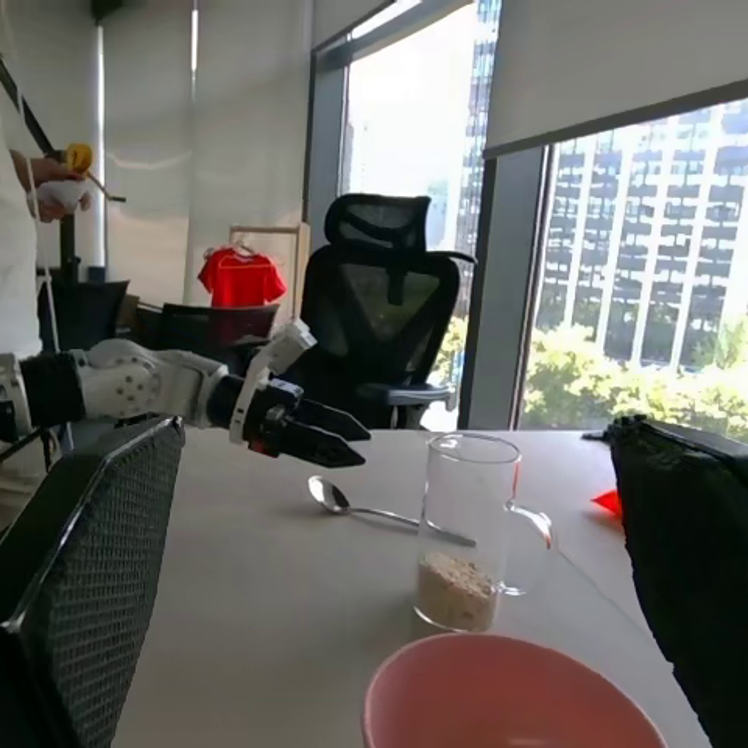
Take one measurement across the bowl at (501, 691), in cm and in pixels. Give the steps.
True span ≈ 12.9 cm
Edge pixels: (368, 691), (619, 691)
Span in the image = 619 − 368 = 251 px
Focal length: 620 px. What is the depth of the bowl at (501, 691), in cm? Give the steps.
Depth = focal length × true span / span in the image = 620 × 12.9 / 251 = 31.9 cm
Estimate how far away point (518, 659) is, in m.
0.342
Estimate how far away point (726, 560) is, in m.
0.070
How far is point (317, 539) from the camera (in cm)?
51.1
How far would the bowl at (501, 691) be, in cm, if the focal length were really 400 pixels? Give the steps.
Depth = focal length × true span / span in the image = 400 × 12.9 / 251 = 20.6 cm
